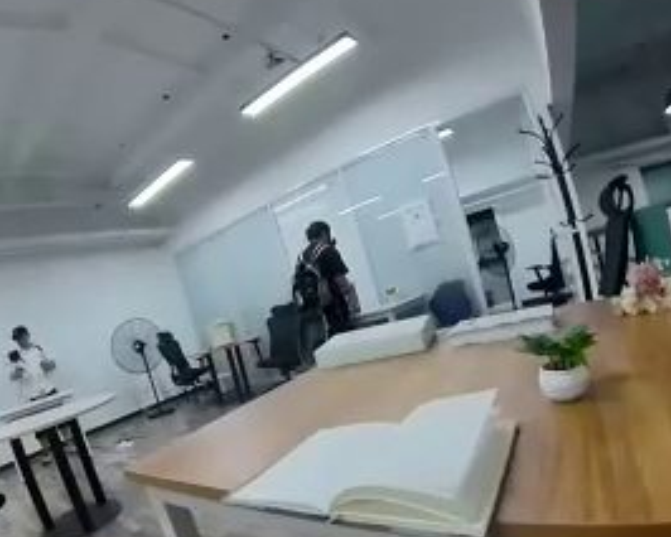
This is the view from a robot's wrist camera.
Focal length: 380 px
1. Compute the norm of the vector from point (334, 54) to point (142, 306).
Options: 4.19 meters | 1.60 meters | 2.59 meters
4.19 meters
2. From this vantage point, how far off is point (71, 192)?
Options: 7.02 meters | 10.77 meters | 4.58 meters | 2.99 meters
4.58 meters
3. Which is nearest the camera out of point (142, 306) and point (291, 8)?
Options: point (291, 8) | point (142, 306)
point (291, 8)
